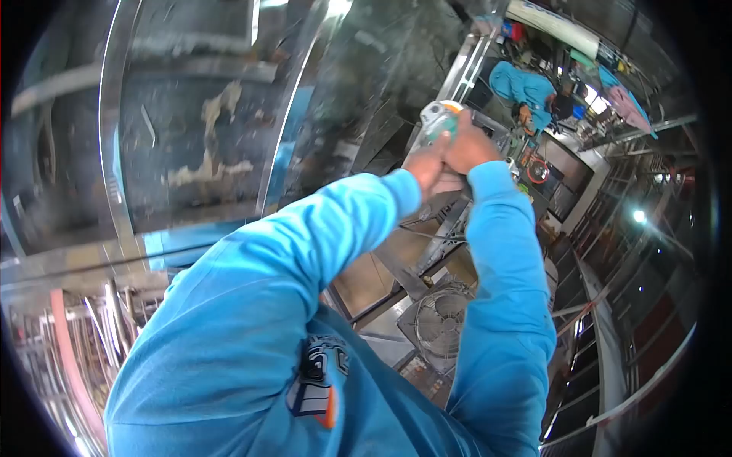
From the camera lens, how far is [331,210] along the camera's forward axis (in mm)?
285

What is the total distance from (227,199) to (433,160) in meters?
0.327

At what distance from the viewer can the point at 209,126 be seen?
23.9 centimetres

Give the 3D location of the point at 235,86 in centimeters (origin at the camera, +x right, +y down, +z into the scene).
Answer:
(-14.2, -16.1, 22.7)

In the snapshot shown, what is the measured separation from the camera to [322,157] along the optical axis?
0.403m

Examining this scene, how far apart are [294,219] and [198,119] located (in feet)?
0.578

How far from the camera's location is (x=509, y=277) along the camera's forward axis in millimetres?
244

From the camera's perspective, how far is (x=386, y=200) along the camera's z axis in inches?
12.40

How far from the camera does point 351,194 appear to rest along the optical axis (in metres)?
0.318

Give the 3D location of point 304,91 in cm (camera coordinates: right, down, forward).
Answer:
(-5.6, -14.9, 24.0)

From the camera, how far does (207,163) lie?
0.880 ft

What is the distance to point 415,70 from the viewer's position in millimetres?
1217

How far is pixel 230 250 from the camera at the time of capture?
204 millimetres

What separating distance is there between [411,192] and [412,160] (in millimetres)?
52

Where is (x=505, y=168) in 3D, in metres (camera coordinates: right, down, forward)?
(0.215, -0.071, 0.274)

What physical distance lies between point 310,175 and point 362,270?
159.5cm

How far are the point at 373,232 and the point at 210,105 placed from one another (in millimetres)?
270

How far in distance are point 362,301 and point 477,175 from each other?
1649 mm
